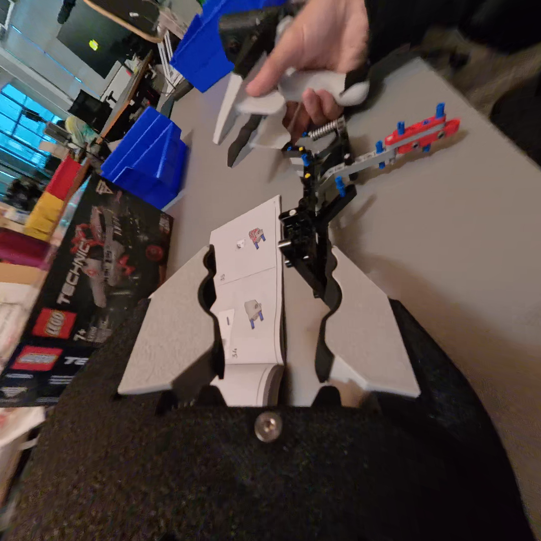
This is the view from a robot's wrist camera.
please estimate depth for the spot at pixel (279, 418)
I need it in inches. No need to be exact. Close to 2 in.
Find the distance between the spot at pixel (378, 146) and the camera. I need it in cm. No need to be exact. It's roughly 18 cm from the lens.
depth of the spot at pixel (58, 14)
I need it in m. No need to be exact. Estimated at 4.47 m.
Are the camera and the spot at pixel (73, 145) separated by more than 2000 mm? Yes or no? yes
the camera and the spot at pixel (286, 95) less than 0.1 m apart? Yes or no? no
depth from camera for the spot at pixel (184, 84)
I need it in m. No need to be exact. 0.78 m from the camera.
